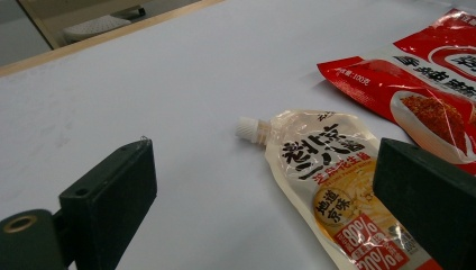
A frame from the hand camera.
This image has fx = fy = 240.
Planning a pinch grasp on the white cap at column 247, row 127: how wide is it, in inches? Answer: 0.6 in.
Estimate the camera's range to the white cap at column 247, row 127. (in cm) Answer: 19.4 cm.
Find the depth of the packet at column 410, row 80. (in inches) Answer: 8.2 in.
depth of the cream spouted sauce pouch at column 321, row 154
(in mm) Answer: 184 mm.
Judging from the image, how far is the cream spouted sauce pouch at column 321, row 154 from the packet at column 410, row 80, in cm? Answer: 10.8 cm.
